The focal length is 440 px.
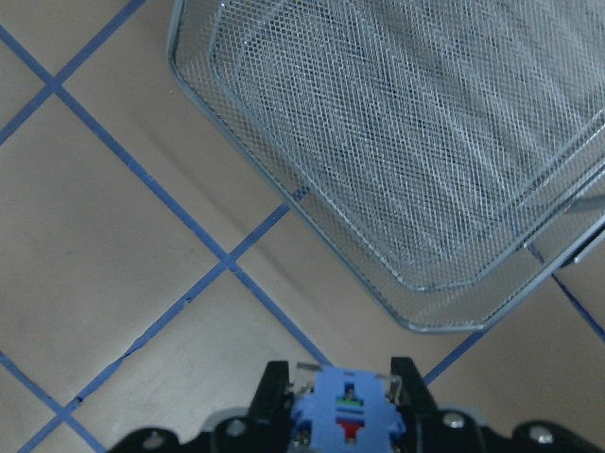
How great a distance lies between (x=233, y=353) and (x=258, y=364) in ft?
0.10

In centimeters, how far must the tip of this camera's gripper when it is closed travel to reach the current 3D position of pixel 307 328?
30.4

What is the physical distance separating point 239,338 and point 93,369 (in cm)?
15.6

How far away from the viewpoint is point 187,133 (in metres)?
0.43

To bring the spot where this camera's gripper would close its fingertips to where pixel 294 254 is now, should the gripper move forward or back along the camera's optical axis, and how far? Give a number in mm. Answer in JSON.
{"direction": "forward", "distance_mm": 289}

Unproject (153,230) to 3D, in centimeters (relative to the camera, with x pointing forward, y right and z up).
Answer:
(44.0, -15.5, -0.7)

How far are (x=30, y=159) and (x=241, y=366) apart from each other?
0.30m

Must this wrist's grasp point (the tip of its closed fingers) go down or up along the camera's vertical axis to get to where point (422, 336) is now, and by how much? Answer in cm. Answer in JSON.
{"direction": "down", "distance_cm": 6.0}

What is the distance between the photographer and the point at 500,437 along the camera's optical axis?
0.11m

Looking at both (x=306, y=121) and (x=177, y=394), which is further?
(x=177, y=394)

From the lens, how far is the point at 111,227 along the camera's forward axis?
438 mm

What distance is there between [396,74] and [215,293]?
0.927 feet

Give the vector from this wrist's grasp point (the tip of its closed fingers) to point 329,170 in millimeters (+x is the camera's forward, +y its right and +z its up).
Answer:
(275, 11, 113)

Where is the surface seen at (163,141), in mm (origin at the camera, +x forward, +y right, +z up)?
(430, -142, 82)

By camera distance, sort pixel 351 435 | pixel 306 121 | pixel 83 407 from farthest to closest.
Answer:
pixel 83 407 > pixel 306 121 > pixel 351 435

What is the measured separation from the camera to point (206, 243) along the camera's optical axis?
44.4 cm

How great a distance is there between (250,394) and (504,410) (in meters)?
0.28

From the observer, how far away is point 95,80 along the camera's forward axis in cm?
42.1

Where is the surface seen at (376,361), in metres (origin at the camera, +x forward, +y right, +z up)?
(0.466, 0.074, -0.148)

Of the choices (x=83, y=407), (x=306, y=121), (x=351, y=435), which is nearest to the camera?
(x=351, y=435)

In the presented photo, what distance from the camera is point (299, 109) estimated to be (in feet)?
1.40

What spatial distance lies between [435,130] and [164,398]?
0.39 m

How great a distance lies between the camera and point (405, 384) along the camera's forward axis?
5.37 inches

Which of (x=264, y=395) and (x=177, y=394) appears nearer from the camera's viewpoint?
(x=264, y=395)

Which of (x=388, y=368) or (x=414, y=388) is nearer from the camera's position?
(x=414, y=388)

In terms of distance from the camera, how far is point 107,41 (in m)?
0.42

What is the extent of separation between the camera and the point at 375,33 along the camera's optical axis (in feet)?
1.35
